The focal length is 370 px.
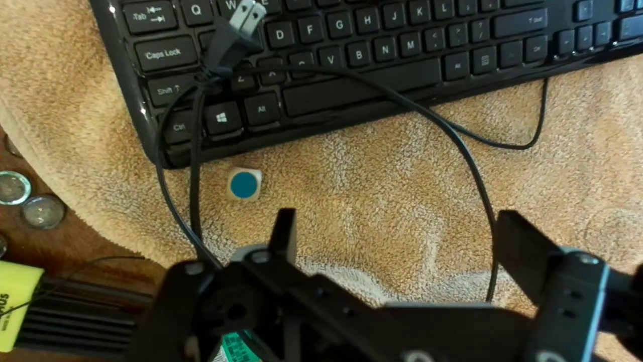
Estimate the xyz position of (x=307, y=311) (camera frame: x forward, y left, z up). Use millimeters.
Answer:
(87, 4, -31)

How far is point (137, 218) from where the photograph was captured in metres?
0.211

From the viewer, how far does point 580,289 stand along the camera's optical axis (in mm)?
93

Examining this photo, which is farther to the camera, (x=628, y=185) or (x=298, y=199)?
(x=628, y=185)

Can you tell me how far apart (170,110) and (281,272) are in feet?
0.444

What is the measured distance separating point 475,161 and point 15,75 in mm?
301

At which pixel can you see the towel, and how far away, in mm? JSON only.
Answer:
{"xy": [382, 201], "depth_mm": 269}

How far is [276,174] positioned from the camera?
0.796ft

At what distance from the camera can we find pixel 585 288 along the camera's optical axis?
9.3 centimetres

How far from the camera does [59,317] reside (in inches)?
8.06

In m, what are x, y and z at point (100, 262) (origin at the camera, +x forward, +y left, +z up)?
(0.226, 0.137, -0.049)

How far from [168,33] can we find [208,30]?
0.021 m

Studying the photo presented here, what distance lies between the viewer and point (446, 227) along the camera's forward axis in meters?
0.291

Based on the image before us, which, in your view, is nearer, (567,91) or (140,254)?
(140,254)

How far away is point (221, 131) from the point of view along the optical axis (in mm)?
214

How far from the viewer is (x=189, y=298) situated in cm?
9.4

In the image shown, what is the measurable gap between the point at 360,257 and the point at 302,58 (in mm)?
145
